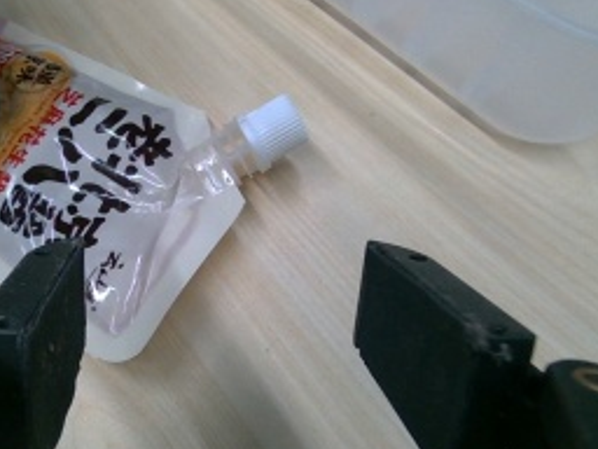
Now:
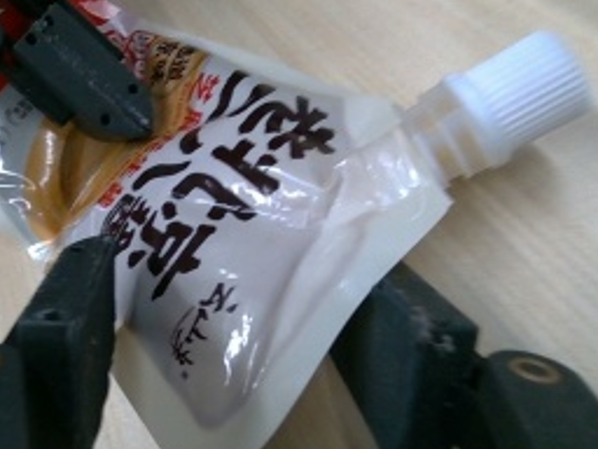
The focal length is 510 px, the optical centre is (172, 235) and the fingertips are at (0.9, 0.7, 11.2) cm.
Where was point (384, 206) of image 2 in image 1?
[207, 200]
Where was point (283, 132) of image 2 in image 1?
[138, 146]
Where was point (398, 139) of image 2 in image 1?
[212, 153]
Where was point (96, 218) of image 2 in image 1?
out of view
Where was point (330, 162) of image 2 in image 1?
[170, 165]
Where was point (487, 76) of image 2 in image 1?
[257, 119]
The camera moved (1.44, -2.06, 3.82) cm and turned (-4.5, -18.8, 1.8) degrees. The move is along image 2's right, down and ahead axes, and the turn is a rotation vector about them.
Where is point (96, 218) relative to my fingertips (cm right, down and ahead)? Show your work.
In image 1: out of view, so can't triangulate
Depth: about 12.7 cm
Right of the camera = (x - centre x) * depth / focal length = (96 - 172) * 12.7 / 510 = -1.9 cm
Down from the camera = (y - centre y) * depth / focal length = (218 - 235) * 12.7 / 510 = -0.4 cm
From the fingertips = (right, down, depth) - fingertips = (-1.9, -0.4, 12.7) - (0.9, 0.7, 11.2) = (-2.8, -1.1, 1.5) cm
Would the fingertips close on that exact spot? no
